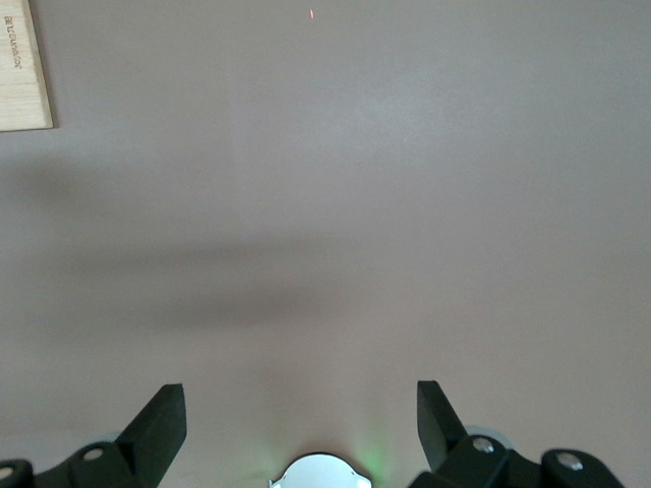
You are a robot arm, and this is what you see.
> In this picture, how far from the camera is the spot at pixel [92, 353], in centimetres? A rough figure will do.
69 cm
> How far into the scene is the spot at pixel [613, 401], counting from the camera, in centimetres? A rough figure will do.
69 cm
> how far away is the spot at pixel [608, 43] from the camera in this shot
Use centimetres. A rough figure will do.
58 cm
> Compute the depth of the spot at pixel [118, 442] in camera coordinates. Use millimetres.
115 mm
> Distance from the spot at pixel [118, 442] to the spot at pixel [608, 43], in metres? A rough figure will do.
0.75 m
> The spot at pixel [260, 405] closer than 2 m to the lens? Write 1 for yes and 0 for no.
1
